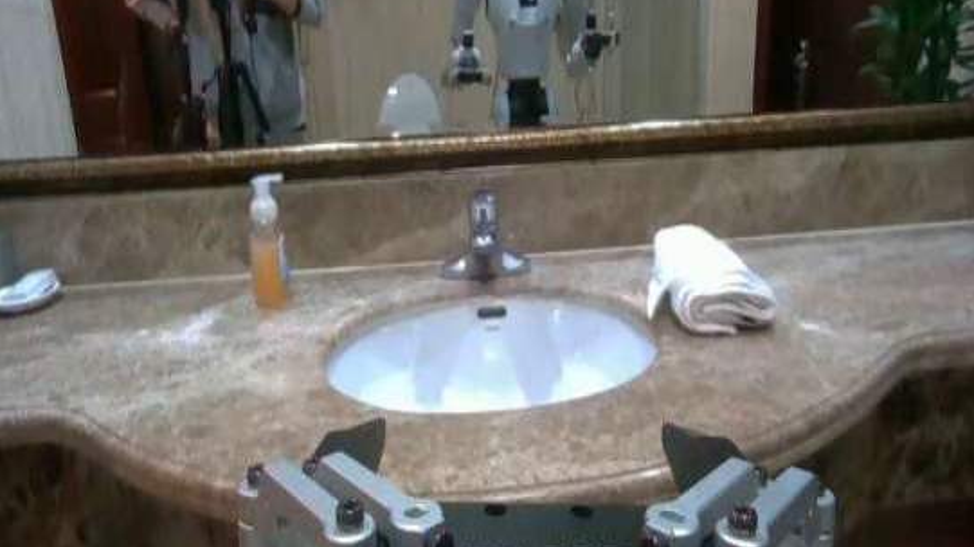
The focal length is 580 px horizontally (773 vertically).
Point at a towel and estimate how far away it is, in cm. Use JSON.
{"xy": [708, 281], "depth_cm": 69.5}
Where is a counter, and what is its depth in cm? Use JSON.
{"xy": [919, 319], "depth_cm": 70.7}
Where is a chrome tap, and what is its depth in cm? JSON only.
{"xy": [485, 240], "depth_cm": 81.8}
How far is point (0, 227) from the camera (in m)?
0.941
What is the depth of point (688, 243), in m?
0.768
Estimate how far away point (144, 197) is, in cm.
93.9
